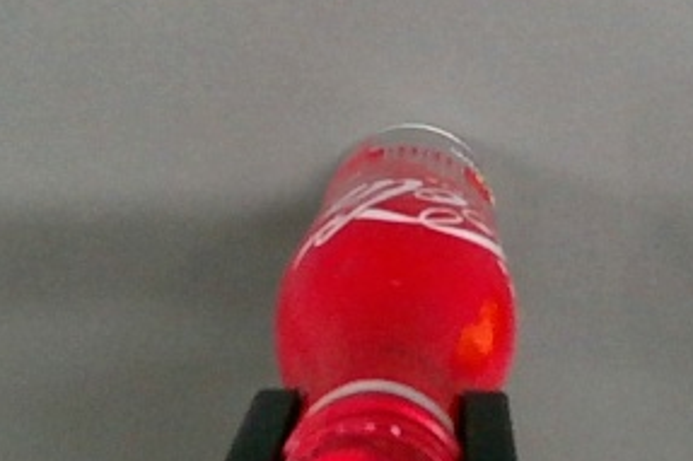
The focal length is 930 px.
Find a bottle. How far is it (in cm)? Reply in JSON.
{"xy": [397, 310], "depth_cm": 15.7}
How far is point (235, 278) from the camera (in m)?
0.309
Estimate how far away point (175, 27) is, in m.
0.296
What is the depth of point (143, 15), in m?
0.295
